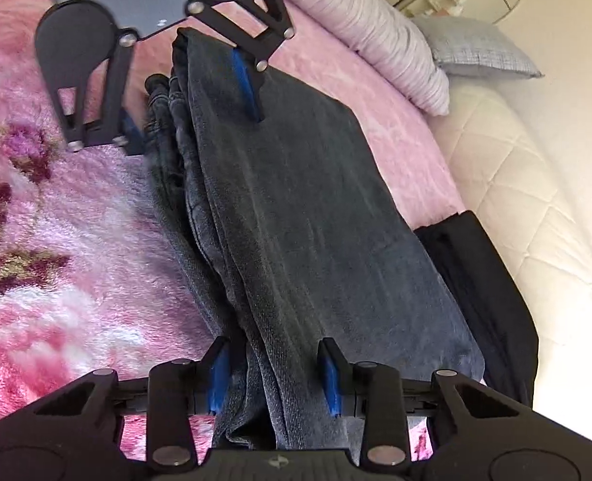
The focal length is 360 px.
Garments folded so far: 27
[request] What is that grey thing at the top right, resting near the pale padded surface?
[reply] It looks like a grey cushion or pillow.
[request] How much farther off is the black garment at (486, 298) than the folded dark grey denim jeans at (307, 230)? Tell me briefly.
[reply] It's 10.5 inches farther away.
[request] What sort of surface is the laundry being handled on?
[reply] It is on a soft pink fabric cover with a flowery pattern.
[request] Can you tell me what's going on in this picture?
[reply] Two black grippers with blue pads are handling a folded dark grey piece of clothing, one from above and one from the near edge of the view. A black folded cloth lies to the right, and there are cushions and a cream quilted surface in the background.
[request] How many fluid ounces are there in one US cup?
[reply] There are 8 US fluid ounces in one US cup.
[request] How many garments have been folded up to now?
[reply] 27 garments
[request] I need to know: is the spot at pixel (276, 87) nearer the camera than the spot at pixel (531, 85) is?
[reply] yes
